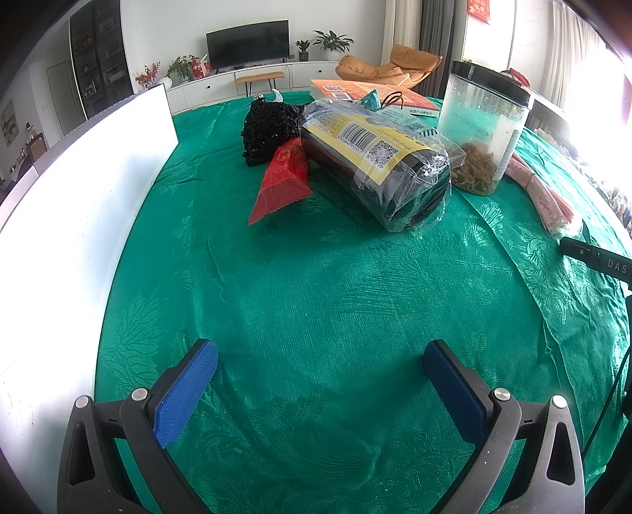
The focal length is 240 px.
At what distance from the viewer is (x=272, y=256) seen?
0.14 meters

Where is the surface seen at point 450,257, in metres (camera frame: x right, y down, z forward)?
(0.086, -0.009, 0.146)

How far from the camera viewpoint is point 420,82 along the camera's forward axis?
194.1 centimetres

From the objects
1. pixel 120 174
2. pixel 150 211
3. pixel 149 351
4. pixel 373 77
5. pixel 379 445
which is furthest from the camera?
pixel 373 77

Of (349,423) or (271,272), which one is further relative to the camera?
(271,272)

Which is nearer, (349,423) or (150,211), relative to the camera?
(349,423)

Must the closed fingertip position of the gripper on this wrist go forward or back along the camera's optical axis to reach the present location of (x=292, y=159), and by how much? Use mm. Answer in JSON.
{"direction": "forward", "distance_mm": 29}

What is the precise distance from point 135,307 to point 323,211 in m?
0.14

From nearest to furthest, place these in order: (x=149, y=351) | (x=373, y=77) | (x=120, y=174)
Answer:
(x=149, y=351), (x=120, y=174), (x=373, y=77)

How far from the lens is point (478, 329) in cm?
11.4

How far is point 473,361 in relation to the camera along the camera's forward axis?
0.340 feet

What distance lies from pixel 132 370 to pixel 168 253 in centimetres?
8.4

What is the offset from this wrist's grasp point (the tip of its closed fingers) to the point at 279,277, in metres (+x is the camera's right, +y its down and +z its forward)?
(-0.022, -0.031, 0.005)

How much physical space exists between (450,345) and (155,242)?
0.21 m

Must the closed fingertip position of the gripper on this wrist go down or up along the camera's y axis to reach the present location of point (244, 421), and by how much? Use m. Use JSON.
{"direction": "down", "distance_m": 0.031}

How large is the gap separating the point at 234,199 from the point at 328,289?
110 mm

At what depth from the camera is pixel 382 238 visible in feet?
0.51

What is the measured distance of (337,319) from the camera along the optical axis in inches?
4.75

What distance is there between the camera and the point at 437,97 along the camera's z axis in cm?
196.9

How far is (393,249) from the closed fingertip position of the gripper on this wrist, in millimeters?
69

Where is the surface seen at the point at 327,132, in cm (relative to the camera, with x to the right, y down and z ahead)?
(0.5, -9.2, 14.6)

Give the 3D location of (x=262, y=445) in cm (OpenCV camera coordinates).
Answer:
(-2.4, 7.4, 8.3)

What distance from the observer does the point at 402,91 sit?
36.4cm

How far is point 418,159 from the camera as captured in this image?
0.364 feet

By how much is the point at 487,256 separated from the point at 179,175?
29.1cm

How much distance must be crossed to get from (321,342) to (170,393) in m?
0.07

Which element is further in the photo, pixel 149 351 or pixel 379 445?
pixel 149 351
